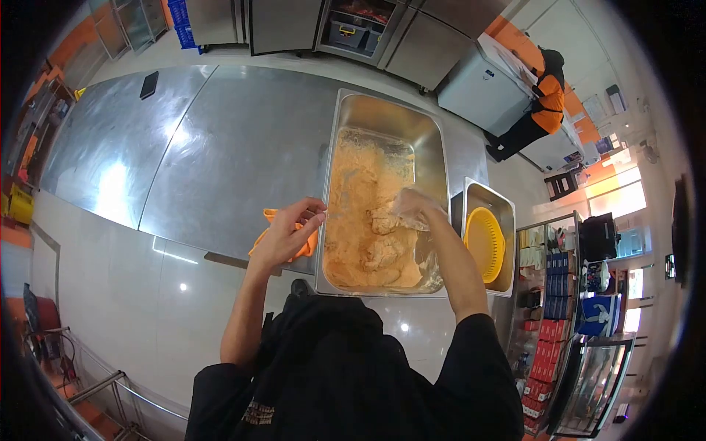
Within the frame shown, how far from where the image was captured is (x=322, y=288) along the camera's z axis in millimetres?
423

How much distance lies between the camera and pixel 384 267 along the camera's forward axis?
1.944 feet

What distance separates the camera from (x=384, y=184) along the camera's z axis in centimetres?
65.3

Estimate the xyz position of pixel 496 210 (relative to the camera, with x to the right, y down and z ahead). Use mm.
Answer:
(537, -69, 664)

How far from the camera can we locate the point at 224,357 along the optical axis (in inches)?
12.20

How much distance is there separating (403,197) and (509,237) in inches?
16.74

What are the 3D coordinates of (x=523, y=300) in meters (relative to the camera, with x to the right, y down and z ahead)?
(1.701, 0.666, 1.568)

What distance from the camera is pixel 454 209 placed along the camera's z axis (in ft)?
2.004

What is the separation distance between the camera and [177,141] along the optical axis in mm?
539

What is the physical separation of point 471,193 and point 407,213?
0.270 meters

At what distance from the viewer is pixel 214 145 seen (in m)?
0.568

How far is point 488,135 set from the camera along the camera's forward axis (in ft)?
6.175

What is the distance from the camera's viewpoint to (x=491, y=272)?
600 mm

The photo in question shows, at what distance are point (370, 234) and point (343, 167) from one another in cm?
20.7

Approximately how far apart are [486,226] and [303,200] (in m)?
0.582

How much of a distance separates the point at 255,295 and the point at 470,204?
25.45 inches

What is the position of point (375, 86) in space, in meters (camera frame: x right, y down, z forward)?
(0.298, -1.411, 1.871)

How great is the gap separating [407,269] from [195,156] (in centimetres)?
72.0
